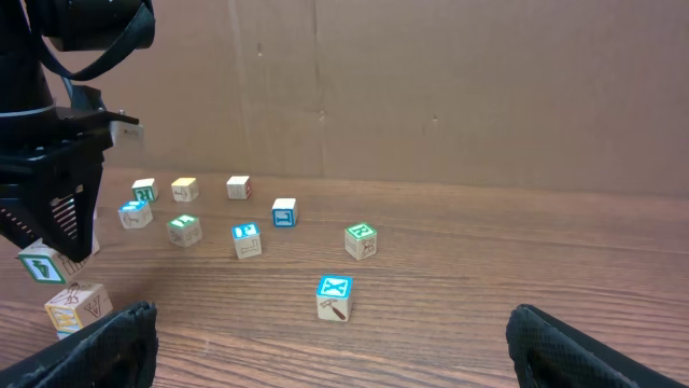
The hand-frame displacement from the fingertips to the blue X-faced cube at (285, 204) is 8.1 centimeters to the left, 14.8 centimeters down and 36.9 centimeters forward.
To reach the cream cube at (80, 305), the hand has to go left.
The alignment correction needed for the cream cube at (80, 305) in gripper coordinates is 22.1 centimeters to the left and 13.7 centimeters down.
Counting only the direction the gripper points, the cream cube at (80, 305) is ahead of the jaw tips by 15.2 centimeters.
